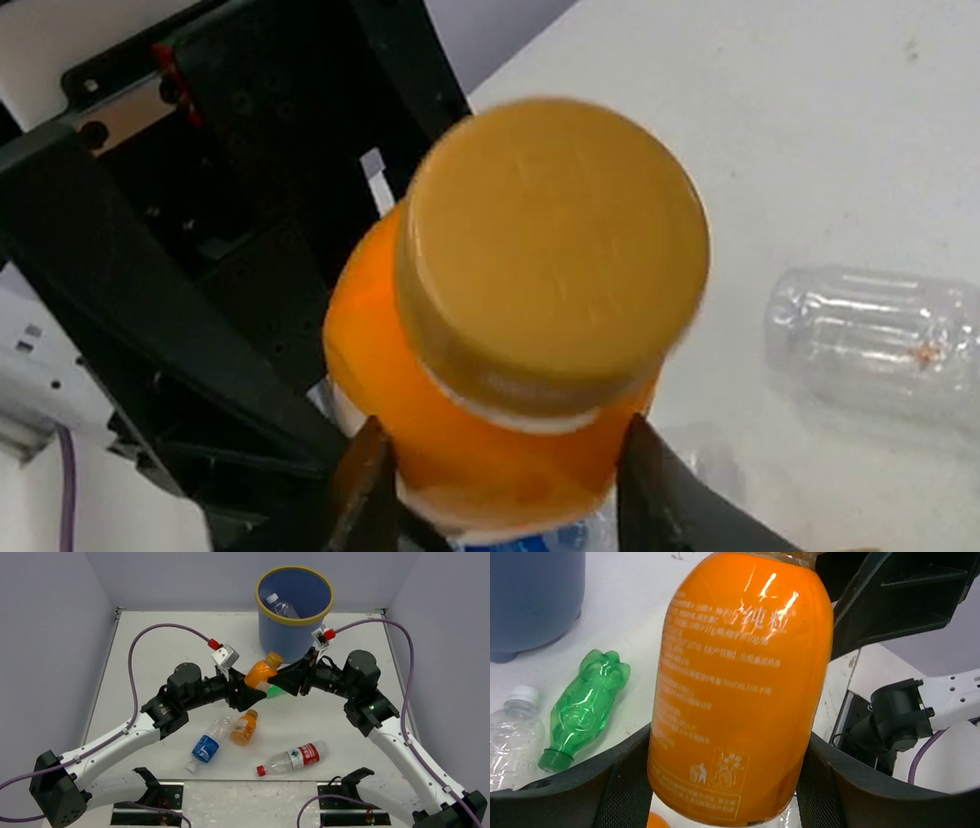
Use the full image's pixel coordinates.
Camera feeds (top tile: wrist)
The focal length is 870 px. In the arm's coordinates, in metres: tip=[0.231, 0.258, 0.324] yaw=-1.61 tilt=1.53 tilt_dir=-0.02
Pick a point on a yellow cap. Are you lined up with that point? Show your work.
Yellow cap: at (550, 260)
Going straight down, the gripper lands at: (515, 408)
Error right in the picture ≈ 0.023 m
Error up in the picture ≈ 0.002 m
Picture right, in the arm's axes = (cos(yaw), sin(yaw)) = (cos(-1.61), sin(-1.61)) = (-0.039, -0.999)
Picture up, in the arm's axes = (-sin(yaw), cos(yaw)) = (0.999, -0.039)
Move = error right × picture right + error up × picture up = 0.023 × (-0.039, -0.999) + 0.002 × (0.999, -0.039) = (0.001, -0.023) m
Target = tip + move = (0.231, 0.258) + (0.001, -0.023) = (0.232, 0.235) m
Distance to move = √(0.001² + (-0.023)²) = 0.023 m
Lined up (within 0.02 m)? 0.023 ≥ 0.02, so no
